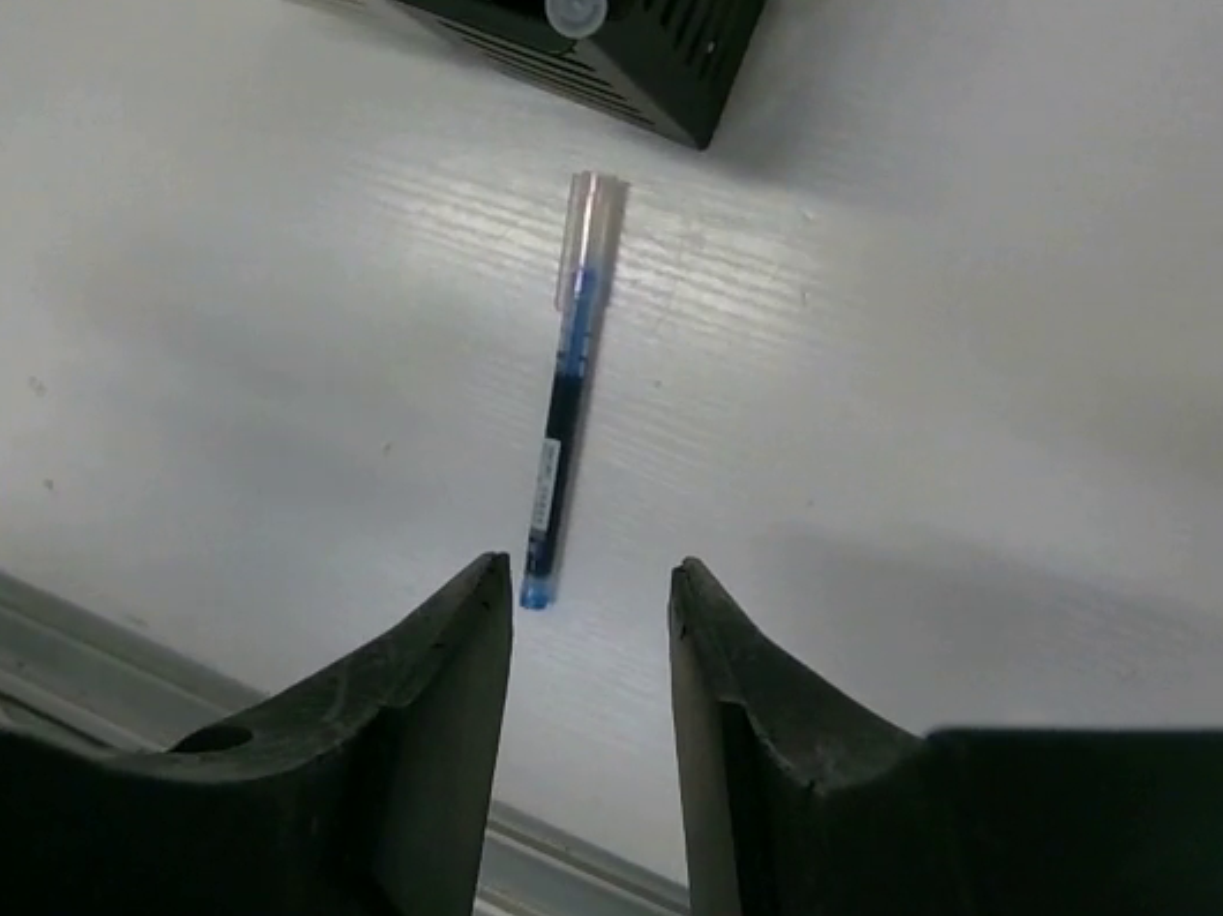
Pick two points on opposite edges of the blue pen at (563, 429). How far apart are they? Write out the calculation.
Physical size ≈ 14.1 cm
Endpoints: (537, 607), (601, 176)
Size in pixels = √((601 − 537)² + (607 − 176)²) = 436 px
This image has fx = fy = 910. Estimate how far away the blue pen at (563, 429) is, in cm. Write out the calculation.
Distance = focal length × physical size ÷ size in pixels = 910 × 14.1 ÷ 436 = 29.4 cm
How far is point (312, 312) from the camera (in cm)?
32.2
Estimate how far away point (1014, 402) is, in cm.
25.5
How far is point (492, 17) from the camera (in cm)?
18.0
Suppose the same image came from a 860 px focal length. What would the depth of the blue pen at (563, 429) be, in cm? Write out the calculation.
Distance = focal length × physical size ÷ size in pixels = 860 × 14.1 ÷ 436 = 27.8 cm
